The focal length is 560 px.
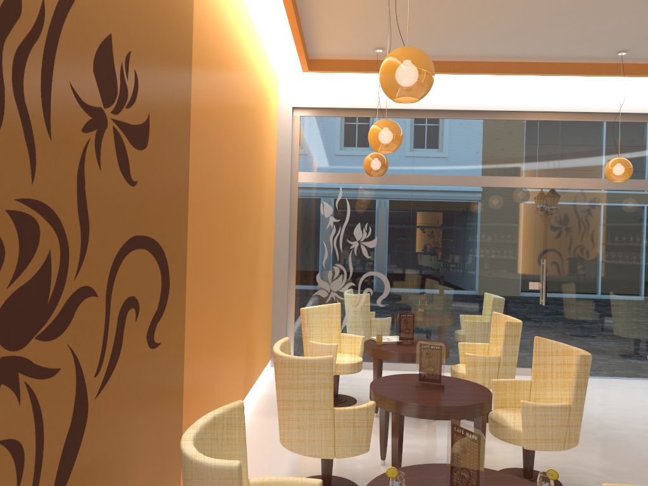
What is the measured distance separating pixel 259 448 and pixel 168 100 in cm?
294

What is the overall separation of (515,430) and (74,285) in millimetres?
3106

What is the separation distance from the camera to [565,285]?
7445 millimetres

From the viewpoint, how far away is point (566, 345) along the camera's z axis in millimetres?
4272

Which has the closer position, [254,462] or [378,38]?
[254,462]

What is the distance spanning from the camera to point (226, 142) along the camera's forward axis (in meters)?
4.53

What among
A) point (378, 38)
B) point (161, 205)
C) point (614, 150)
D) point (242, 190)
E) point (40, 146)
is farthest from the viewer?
point (614, 150)

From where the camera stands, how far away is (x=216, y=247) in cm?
431

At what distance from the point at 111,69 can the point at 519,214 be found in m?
6.21

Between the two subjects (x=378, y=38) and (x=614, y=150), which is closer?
(x=378, y=38)

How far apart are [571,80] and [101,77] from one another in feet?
21.7

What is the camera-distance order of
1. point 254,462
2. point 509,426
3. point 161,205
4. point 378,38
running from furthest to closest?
point 378,38 → point 254,462 → point 509,426 → point 161,205

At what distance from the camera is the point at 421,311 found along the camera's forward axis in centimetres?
754

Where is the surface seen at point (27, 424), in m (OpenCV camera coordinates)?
(-0.95, 0.58, 1.80)

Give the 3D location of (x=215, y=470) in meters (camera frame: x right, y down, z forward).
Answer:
(-0.35, 0.73, 1.81)

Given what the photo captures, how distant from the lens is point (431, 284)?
7530 mm

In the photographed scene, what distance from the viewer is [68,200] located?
2027 mm

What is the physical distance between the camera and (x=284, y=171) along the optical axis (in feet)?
24.7

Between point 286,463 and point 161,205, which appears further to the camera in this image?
point 286,463

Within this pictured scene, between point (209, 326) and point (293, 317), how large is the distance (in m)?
3.50

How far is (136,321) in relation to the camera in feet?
8.89

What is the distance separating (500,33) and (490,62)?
0.94m

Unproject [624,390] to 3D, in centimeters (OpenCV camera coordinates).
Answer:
(365, 180, 683)
